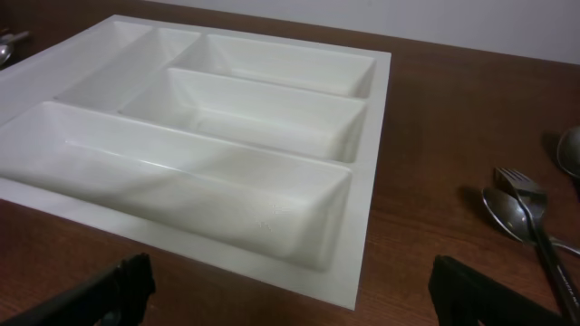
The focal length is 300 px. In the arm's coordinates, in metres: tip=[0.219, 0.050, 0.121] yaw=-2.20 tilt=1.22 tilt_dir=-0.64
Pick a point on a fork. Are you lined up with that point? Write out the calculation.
Fork: pixel (528, 193)
Spot straight below the gripper: below the picture
Error right in the picture ≈ 0.209 m
Error up in the picture ≈ 0.117 m
Picture right, in the arm's axes = (cos(yaw), sin(yaw)) = (cos(-2.20), sin(-2.20)) = (-0.589, -0.808)
Picture up, in the arm's axes = (-sin(yaw), cos(yaw)) = (0.808, -0.589)
Move = error right × picture right + error up × picture up = 0.209 × (-0.589, -0.808) + 0.117 × (0.808, -0.589) = (-0.029, -0.238) m
Goal = tip + move = (0.219, 0.050) + (-0.029, -0.238) = (0.190, -0.188) m
Length of the move = √((-0.029)² + (-0.238)²) = 0.240 m
Lined up (within 0.02 m)? 0.240 ≥ 0.02, so no
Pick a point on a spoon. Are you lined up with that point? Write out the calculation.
Spoon: pixel (568, 144)
Spot straight below the gripper: below the picture
Error right in the picture ≈ 0.296 m
Error up in the picture ≈ 0.188 m
Picture right, in the arm's axes = (cos(yaw), sin(yaw)) = (cos(-2.20), sin(-2.20)) = (-0.589, -0.808)
Picture up, in the arm's axes = (-sin(yaw), cos(yaw)) = (0.808, -0.589)
Move = error right × picture right + error up × picture up = 0.296 × (-0.589, -0.808) + 0.188 × (0.808, -0.589) = (-0.022, -0.350) m
Goal = tip + move = (0.219, 0.050) + (-0.022, -0.350) = (0.197, -0.300) m
Length of the move = √((-0.022)² + (-0.350)²) = 0.351 m
Lined up (within 0.02 m)? 0.351 ≥ 0.02, so no
